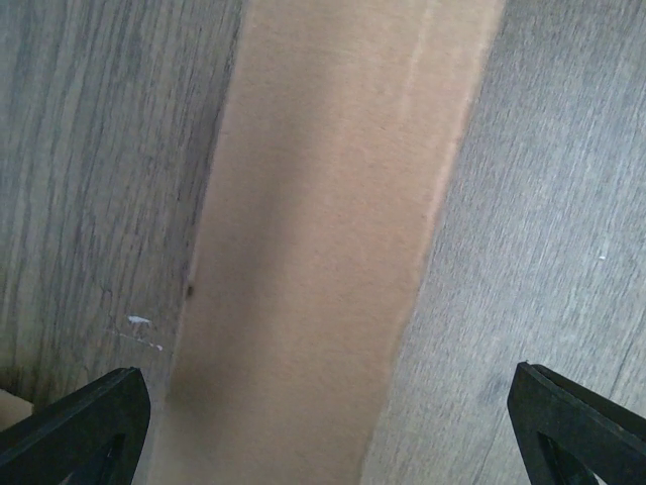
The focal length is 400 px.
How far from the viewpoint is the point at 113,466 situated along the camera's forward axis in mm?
81

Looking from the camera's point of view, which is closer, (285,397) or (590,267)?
(285,397)

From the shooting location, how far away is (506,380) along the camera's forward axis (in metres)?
0.176

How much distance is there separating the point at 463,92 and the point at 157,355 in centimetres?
18.7

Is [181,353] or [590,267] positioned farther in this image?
[590,267]

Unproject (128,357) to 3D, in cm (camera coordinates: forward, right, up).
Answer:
(20.2, -10.2, -5.7)

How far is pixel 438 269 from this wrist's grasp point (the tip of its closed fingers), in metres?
0.097

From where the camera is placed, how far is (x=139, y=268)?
19.6 centimetres

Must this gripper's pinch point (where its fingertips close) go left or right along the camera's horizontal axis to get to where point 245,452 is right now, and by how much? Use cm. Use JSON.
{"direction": "left", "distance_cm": 2.0}

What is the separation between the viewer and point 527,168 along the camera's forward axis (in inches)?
6.53

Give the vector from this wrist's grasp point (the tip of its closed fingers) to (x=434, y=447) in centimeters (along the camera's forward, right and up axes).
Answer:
(8.9, 5.0, -5.9)

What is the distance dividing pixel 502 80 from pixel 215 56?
0.415ft

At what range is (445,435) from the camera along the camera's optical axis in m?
0.183

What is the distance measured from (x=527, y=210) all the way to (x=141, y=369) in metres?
0.200

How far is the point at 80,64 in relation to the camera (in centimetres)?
18.9

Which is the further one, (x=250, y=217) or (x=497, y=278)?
(x=497, y=278)

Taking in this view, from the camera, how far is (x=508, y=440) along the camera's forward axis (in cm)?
17.9

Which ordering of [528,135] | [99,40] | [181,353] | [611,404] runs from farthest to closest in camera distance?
1. [99,40]
2. [528,135]
3. [181,353]
4. [611,404]

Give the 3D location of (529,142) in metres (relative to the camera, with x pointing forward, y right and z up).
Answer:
(0.165, 0.085, 0.043)

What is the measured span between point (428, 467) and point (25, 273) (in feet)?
0.742

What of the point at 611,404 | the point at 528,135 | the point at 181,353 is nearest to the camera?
the point at 611,404

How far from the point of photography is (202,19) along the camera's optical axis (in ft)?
0.586

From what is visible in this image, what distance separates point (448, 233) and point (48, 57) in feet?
0.686

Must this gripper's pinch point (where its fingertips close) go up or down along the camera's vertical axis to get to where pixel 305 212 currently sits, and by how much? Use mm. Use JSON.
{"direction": "up", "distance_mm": 42}

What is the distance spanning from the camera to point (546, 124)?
0.535 feet

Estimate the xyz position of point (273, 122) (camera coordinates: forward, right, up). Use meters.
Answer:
(0.081, -0.011, 0.025)

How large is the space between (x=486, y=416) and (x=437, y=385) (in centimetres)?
2.6
